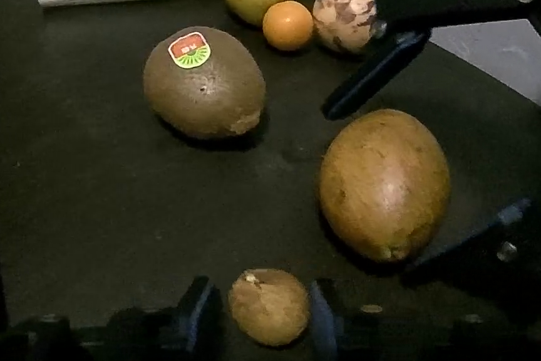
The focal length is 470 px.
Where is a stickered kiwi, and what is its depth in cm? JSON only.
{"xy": [204, 84], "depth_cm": 21.1}
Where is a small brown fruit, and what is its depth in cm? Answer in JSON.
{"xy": [270, 307], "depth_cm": 15.2}
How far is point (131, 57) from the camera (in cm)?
29.0
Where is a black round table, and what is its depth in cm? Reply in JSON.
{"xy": [82, 194], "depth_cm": 20.7}
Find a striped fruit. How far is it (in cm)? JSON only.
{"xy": [345, 19], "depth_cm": 28.4}
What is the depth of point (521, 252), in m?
0.142
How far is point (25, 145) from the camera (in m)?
0.225
